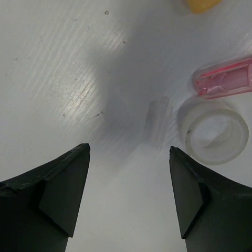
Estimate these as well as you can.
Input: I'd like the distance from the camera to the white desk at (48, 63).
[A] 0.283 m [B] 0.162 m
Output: B
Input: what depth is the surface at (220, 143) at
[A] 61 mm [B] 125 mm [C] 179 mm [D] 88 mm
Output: C
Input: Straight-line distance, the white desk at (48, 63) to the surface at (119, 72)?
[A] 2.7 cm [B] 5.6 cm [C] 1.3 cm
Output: B
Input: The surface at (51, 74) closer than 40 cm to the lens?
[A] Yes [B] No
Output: A
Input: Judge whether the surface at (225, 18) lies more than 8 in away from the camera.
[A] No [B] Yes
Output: A
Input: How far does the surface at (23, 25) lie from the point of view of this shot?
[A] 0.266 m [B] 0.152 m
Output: B
